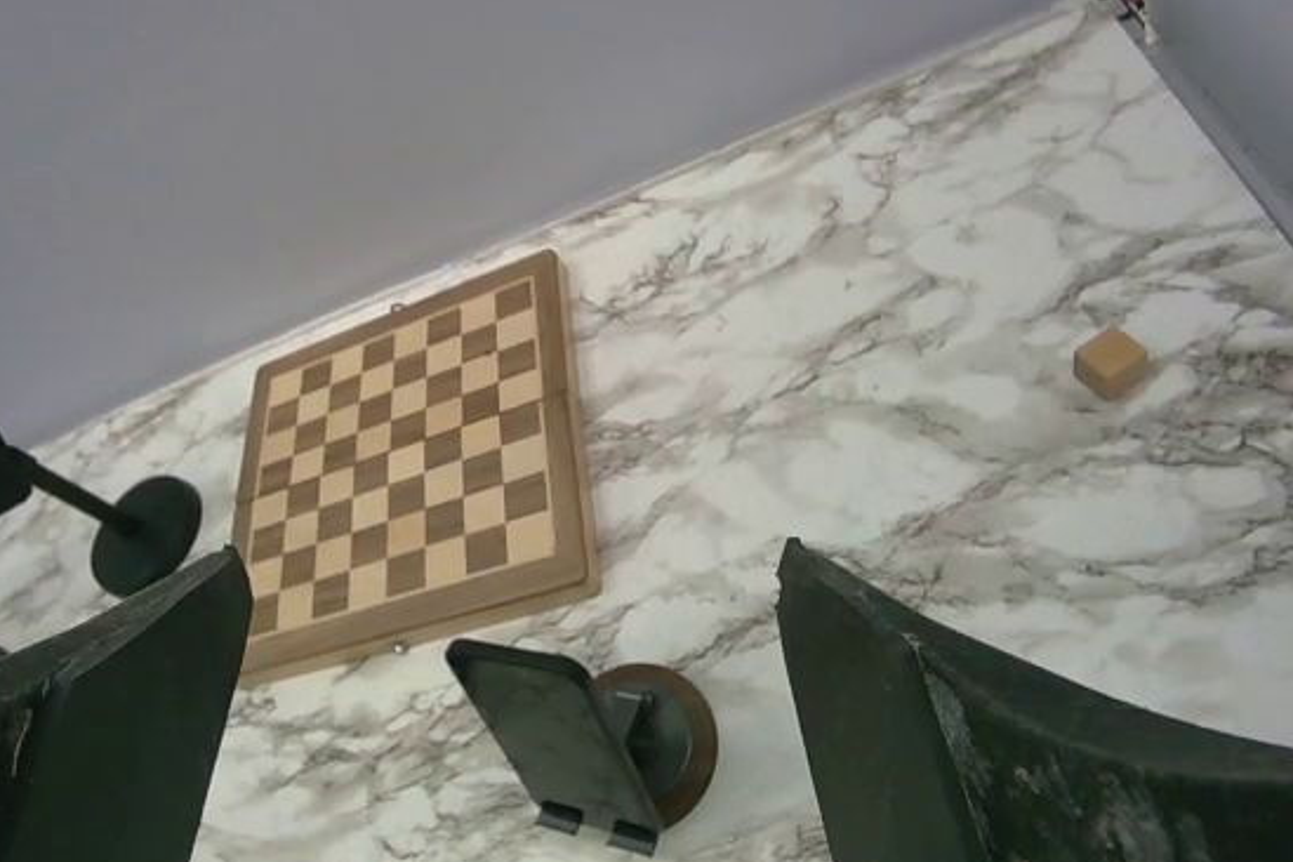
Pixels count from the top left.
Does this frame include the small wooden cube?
yes
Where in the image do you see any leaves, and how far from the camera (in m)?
No leaves in view, so I can't say.
